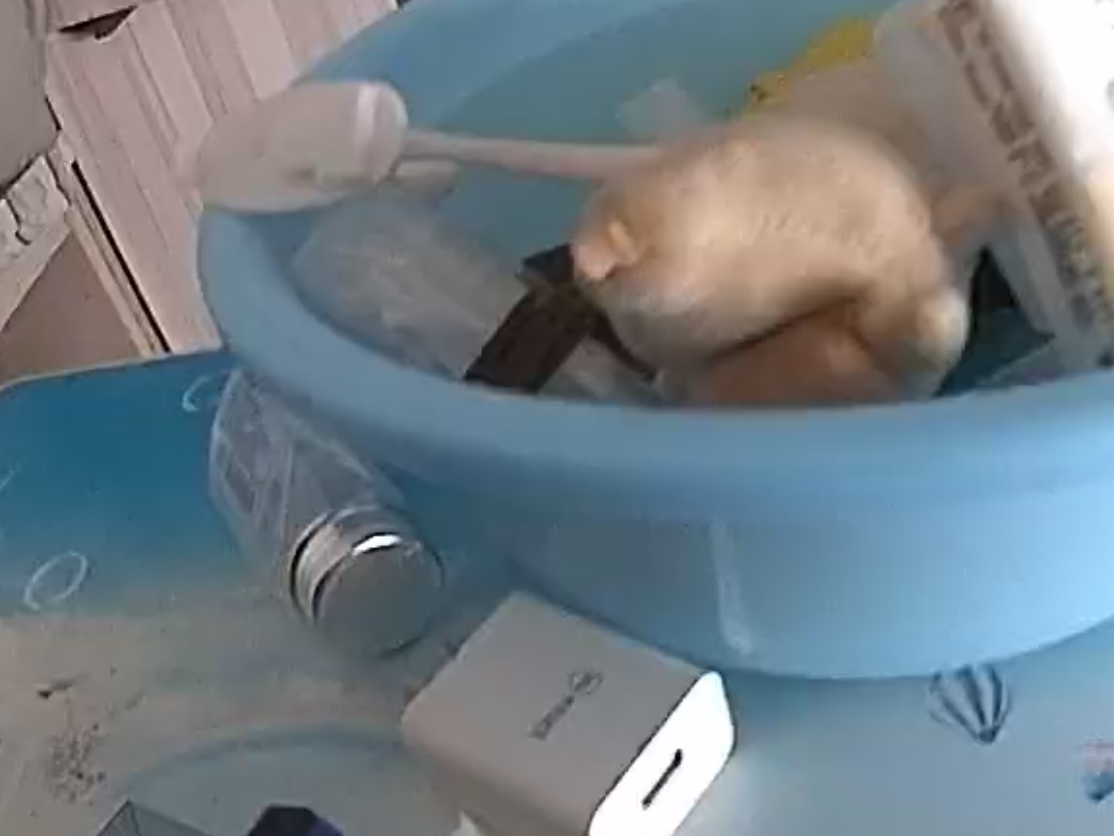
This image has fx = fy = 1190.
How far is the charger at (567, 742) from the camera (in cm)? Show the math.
True span ≈ 5.1 cm
Endpoints: (427, 684), (698, 797)
Apparent span = √((698 - 427)² + (797 - 684)²) = 294 px
Distance = focal length × true span / apparent span = 1190 × 5.1 / 294 = 20.6 cm
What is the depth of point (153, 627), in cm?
26.3
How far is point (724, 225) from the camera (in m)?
0.13
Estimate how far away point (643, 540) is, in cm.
17.7
